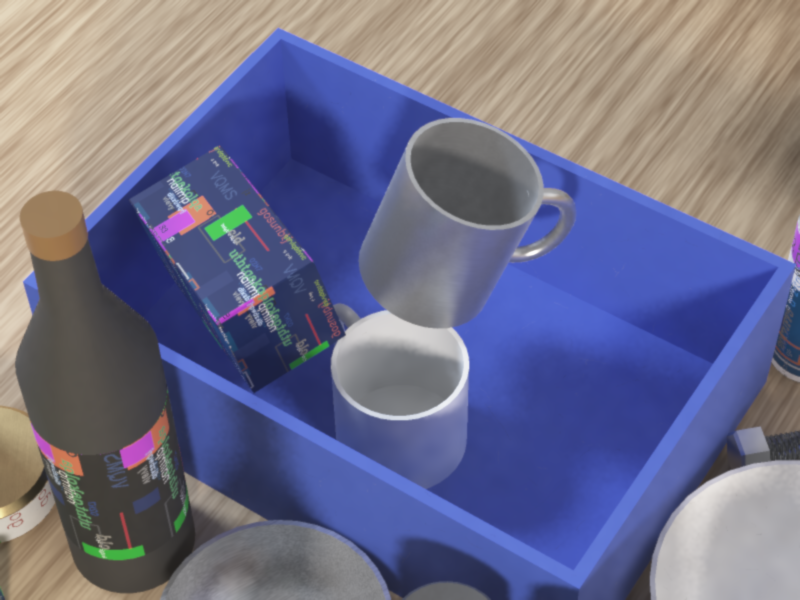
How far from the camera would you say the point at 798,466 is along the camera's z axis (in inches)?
41.93

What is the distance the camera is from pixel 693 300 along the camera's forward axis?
3.687ft

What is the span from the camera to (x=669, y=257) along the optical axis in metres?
1.108

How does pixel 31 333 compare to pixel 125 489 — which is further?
pixel 125 489

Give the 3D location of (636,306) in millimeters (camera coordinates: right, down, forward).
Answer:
(155, 4, 1162)

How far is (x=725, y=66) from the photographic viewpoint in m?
1.332

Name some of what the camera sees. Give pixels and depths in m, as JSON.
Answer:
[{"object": "bottle", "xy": [100, 411], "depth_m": 0.916}, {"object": "box", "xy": [239, 268], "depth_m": 1.031}]

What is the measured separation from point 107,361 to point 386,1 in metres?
0.561

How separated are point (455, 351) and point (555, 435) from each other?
0.094 m

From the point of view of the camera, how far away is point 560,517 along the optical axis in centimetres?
108.7

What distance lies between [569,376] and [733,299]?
121 millimetres

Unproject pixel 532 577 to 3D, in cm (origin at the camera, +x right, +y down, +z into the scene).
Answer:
(7.0, 14.8, 94.5)

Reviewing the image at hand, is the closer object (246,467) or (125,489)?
(125,489)

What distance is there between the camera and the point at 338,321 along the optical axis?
1.063 meters

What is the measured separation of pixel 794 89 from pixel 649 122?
11.5 cm

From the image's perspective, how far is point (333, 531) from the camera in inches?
41.26

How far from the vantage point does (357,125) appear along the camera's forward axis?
1201 millimetres

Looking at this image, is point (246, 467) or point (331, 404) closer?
point (246, 467)
